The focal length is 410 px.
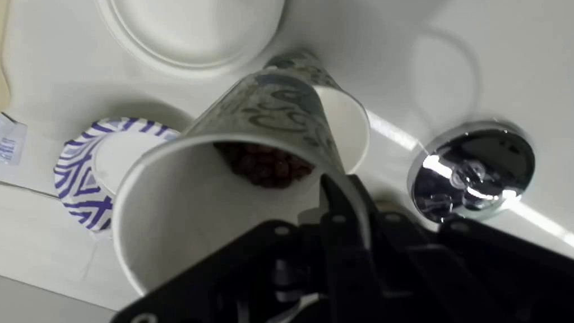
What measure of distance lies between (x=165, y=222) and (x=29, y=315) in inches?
17.34

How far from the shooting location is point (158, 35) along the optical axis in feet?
1.11

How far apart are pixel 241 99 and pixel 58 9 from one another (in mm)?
249

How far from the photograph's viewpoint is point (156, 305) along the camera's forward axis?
90 millimetres

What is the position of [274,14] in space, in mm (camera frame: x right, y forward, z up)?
(-11, 337, 122)

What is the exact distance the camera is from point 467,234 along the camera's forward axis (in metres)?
0.12

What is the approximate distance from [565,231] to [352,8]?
394 mm

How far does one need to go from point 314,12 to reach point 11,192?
1.169 ft

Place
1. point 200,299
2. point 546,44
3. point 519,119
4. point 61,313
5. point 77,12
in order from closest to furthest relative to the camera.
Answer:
point 200,299, point 77,12, point 546,44, point 519,119, point 61,313

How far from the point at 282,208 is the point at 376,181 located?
26.2 centimetres

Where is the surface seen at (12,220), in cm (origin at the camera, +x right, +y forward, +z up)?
(-30.2, 43.9, -6.5)

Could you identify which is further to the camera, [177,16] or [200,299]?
[177,16]

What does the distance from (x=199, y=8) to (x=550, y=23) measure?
301 mm

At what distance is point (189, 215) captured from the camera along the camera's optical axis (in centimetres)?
18.9

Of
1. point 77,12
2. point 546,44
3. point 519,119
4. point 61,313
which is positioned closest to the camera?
point 77,12

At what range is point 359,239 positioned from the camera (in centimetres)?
11.9

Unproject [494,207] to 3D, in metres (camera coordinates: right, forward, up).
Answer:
(0.225, 0.459, -0.050)

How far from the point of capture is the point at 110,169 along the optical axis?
40.5 centimetres

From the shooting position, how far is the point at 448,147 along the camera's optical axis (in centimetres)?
41.9

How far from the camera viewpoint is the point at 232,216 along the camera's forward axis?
0.20 metres

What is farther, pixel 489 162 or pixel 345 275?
pixel 489 162

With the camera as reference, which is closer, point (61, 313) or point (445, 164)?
point (445, 164)

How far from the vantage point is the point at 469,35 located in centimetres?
36.4
